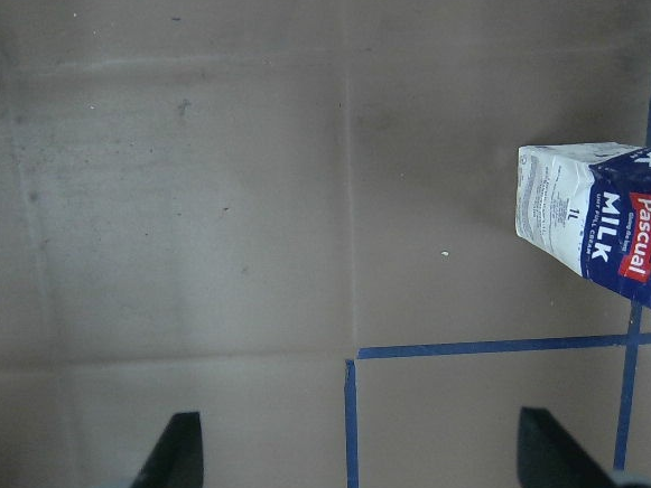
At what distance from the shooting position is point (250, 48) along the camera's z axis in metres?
0.37

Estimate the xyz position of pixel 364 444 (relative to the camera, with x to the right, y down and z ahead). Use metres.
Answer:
(0.034, 0.176, 0.456)

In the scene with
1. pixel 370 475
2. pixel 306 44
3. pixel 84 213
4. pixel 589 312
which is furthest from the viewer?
pixel 370 475

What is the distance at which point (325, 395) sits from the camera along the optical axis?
44.4 cm

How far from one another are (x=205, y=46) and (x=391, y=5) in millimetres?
137

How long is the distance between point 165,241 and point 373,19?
0.23 metres

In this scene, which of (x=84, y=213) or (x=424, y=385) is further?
(x=424, y=385)

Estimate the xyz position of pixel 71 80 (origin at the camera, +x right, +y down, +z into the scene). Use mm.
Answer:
(-187, -120, 375)

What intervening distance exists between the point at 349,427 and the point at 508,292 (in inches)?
6.97

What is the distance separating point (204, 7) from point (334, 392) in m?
0.32

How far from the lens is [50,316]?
1.380 feet

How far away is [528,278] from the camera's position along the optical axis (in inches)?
16.57

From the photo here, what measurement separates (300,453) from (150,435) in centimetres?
13.1

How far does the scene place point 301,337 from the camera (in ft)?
1.41

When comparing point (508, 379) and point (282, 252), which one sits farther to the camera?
point (508, 379)

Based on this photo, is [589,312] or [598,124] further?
[589,312]

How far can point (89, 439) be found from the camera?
17.72 inches

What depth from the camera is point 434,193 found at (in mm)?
402

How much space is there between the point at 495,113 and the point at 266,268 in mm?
213

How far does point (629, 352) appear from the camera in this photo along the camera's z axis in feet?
1.44

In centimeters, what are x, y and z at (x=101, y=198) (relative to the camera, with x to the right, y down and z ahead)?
(-17.3, -3.5, 39.8)

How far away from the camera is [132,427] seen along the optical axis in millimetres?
448

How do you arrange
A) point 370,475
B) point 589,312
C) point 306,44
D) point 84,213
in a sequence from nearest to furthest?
point 306,44
point 84,213
point 589,312
point 370,475
